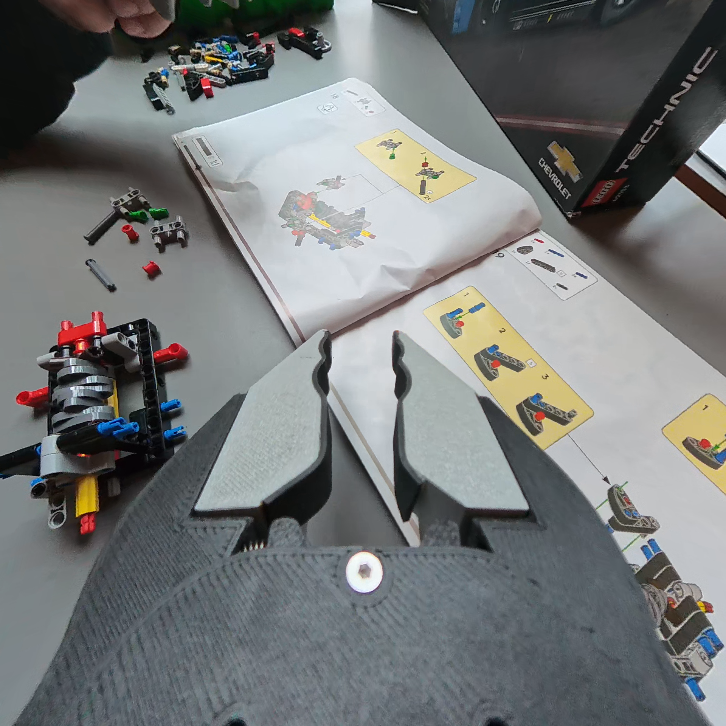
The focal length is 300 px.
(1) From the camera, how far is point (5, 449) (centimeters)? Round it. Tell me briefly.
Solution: The distance between the lens and point (5, 449) is 16 centimeters.
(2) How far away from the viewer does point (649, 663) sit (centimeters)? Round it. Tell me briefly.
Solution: From the lens, point (649, 663) is about 4 centimeters away.
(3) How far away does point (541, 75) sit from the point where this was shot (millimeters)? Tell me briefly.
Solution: The distance between the lens and point (541, 75) is 225 millimeters.
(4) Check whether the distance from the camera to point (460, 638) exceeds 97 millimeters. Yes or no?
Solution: no
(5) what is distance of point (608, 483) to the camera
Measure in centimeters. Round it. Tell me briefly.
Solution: Looking through the camera, point (608, 483) is about 15 centimeters away.
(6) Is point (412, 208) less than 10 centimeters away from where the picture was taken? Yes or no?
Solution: no
